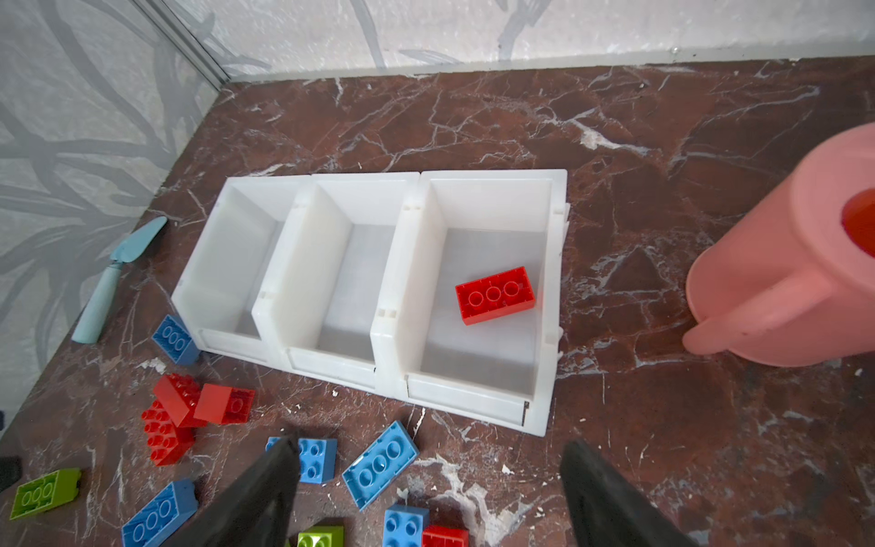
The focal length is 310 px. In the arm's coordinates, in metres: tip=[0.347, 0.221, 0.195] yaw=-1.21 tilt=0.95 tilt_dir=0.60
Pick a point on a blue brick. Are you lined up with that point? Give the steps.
Blue brick: pixel (393, 451)
Going straight down, the gripper lands at: (493, 438)
Error right in the image ≈ -0.085 m
Error up in the image ≈ -0.008 m
Image right, in the arm's axes = (cos(yaw), sin(yaw)) = (cos(-1.21), sin(-1.21)) = (0.353, -0.936)
Image up, in the arm's axes = (-sin(yaw), cos(yaw)) = (0.936, 0.353)
Move = error right × image right + error up × image up = -0.085 × (0.353, -0.936) + (-0.008) × (0.936, 0.353) = (-0.037, 0.077) m
New position = tip + move = (0.347, 0.221) + (-0.037, 0.077) = (0.310, 0.298) m
Length of the move = √((-0.037)² + 0.077²) = 0.085 m
Lined up (within 0.02 m)? 0.085 ≥ 0.02, so no
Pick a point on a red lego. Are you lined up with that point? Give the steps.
Red lego: pixel (499, 295)
Going straight down, the gripper lands at: (493, 438)
Error right in the image ≈ 0.018 m
Error up in the image ≈ 0.108 m
Image right, in the arm's axes = (cos(yaw), sin(yaw)) = (cos(-1.21), sin(-1.21)) = (0.353, -0.936)
Image up, in the arm's axes = (-sin(yaw), cos(yaw)) = (0.936, 0.353)
Move = error right × image right + error up × image up = 0.018 × (0.353, -0.936) + 0.108 × (0.936, 0.353) = (0.107, 0.021) m
New position = tip + move = (0.347, 0.221) + (0.107, 0.021) = (0.454, 0.242) m
Length of the move = √(0.107² + 0.021²) = 0.109 m
Lined up (within 0.02 m)? 0.109 ≥ 0.02, so no
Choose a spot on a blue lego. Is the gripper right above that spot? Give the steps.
Blue lego: pixel (171, 337)
Going straight down, the gripper lands at: (493, 438)
Error right in the image ≈ -0.375 m
Error up in the image ≈ 0.105 m
Image right, in the arm's axes = (cos(yaw), sin(yaw)) = (cos(-1.21), sin(-1.21)) = (0.353, -0.936)
Image up, in the arm's axes = (-sin(yaw), cos(yaw)) = (0.936, 0.353)
Move = error right × image right + error up × image up = -0.375 × (0.353, -0.936) + 0.105 × (0.936, 0.353) = (-0.034, 0.388) m
New position = tip + move = (0.347, 0.221) + (-0.034, 0.388) = (0.313, 0.609) m
Length of the move = √((-0.034)² + 0.388²) = 0.389 m
Lined up (within 0.02 m)? 0.389 ≥ 0.02, so no
